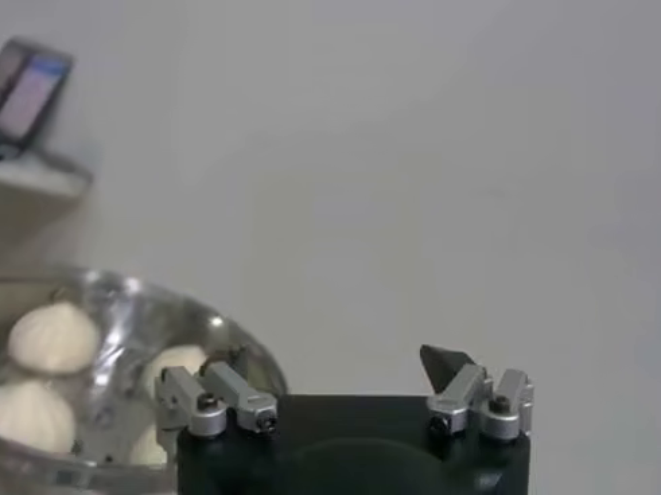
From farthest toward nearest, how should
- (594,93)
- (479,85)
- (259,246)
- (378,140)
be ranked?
(259,246) > (378,140) > (479,85) > (594,93)

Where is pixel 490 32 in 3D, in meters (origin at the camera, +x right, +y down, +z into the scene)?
(0.181, -0.243, 0.511)

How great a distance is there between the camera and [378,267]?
572 mm

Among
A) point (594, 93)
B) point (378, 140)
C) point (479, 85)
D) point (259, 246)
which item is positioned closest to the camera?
point (594, 93)

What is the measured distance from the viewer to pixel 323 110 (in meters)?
0.600

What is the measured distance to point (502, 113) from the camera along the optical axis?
49.7 cm

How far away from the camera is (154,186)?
660 millimetres

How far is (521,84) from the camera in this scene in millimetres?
488

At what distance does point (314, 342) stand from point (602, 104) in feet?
1.400

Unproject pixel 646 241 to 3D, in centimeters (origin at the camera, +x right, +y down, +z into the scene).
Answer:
(31.3, -0.6, 44.8)

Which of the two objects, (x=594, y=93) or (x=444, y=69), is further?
(x=444, y=69)

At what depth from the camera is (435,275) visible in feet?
1.729

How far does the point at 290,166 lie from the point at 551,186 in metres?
0.325

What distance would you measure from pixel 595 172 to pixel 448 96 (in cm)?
18.3

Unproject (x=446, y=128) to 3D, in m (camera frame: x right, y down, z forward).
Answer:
(0.137, -0.141, 0.536)

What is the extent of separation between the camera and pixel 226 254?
0.651 m

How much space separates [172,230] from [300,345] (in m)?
0.260

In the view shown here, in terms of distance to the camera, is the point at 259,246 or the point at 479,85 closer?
the point at 479,85

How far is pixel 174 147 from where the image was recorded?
647 millimetres

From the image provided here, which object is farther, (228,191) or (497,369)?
(228,191)

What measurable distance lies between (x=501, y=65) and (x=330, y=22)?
230mm

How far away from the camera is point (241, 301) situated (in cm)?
64.4

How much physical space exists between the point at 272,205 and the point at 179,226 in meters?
0.153
